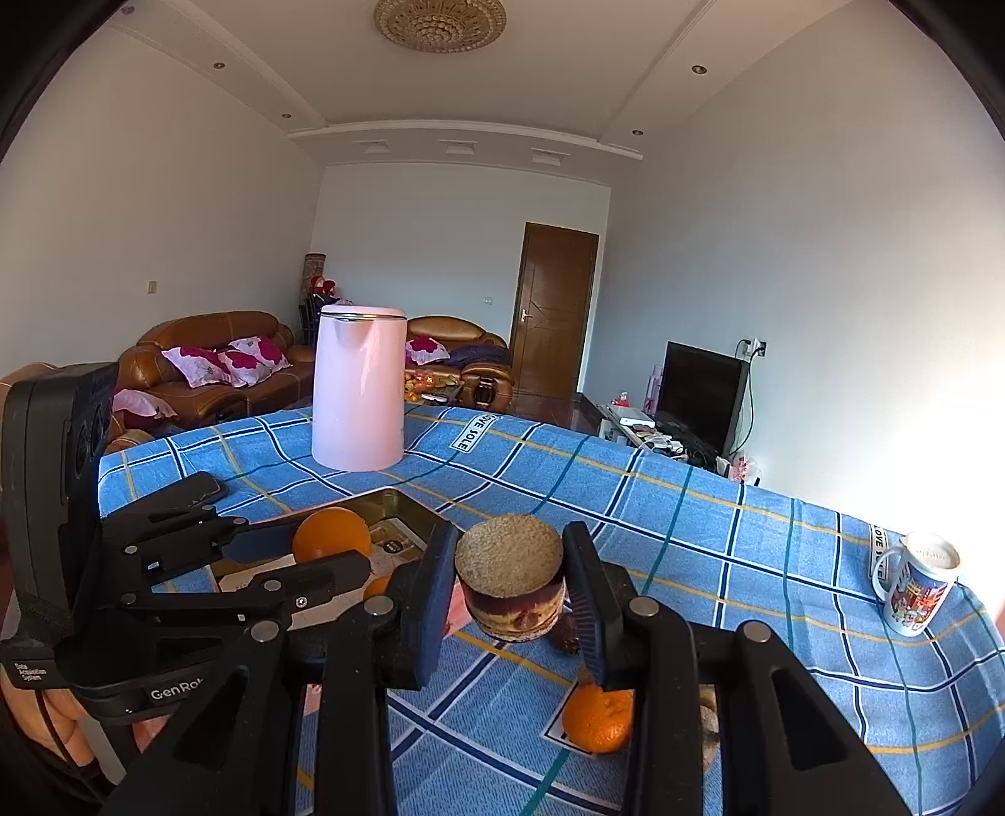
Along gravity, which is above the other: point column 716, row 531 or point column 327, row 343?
point column 327, row 343
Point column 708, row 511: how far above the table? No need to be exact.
~3 cm
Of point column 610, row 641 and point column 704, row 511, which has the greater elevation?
point column 610, row 641
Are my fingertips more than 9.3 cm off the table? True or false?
true
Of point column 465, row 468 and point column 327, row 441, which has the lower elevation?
point column 465, row 468
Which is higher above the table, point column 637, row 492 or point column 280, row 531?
point column 280, row 531
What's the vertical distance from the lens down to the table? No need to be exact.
~22 cm
